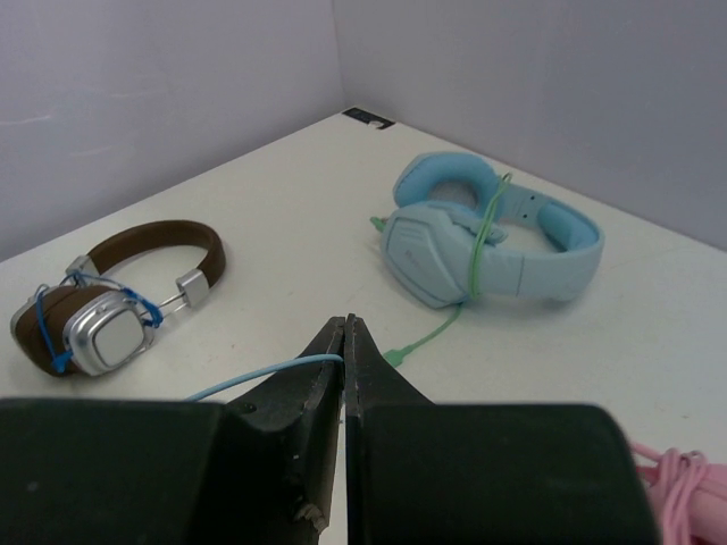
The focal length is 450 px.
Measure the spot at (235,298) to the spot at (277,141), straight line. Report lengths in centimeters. 36.2 cm.
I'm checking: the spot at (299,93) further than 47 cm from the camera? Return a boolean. True
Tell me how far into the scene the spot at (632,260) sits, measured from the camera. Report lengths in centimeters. 45.4 cm.
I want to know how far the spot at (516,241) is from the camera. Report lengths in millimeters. 489 mm.
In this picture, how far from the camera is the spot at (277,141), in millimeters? 735 mm.
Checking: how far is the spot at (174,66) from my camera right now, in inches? 24.0 in.
